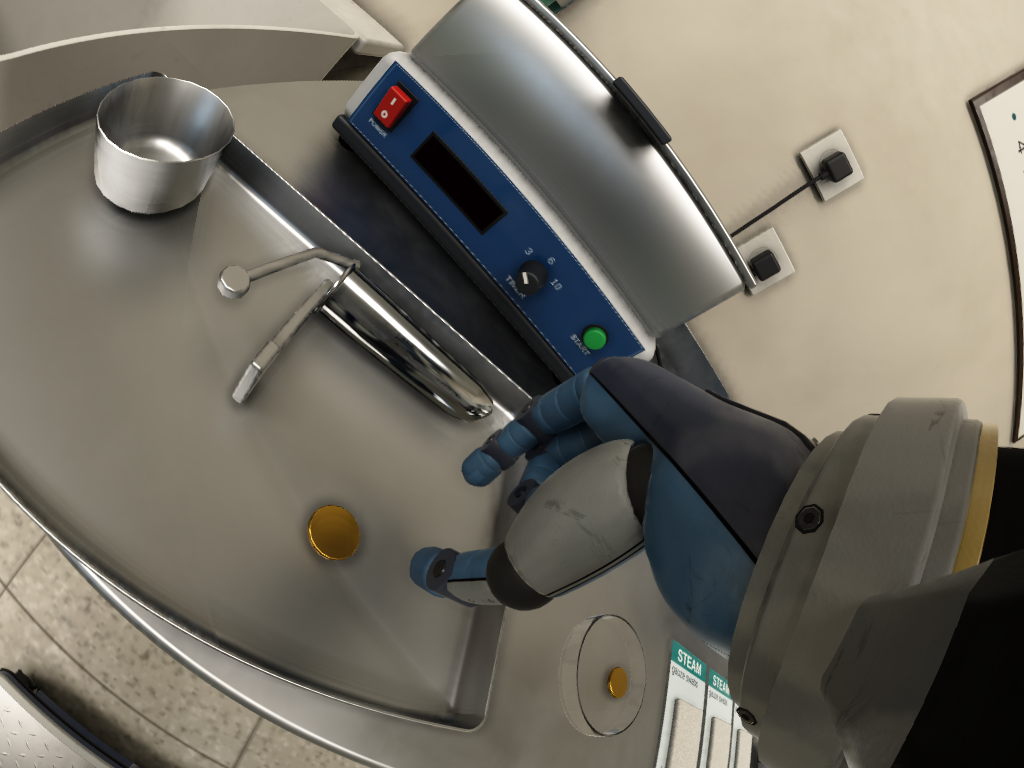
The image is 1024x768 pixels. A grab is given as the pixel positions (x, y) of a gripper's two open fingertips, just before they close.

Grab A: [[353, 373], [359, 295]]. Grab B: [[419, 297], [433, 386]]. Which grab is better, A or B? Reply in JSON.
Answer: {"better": "A", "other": "finger_hits_object"}

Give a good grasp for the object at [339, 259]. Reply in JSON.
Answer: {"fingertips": [[334, 270], [340, 371]]}

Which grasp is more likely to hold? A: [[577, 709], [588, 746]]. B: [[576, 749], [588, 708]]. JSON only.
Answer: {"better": "B", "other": "finger_hits_object"}

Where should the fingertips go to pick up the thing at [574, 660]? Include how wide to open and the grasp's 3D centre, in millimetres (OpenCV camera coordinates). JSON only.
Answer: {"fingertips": [[547, 678], [581, 684]], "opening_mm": 34, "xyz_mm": [32, 178, 207]}

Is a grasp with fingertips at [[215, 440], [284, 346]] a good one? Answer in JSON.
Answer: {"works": true}

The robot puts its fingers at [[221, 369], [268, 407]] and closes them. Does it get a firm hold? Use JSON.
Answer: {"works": true}

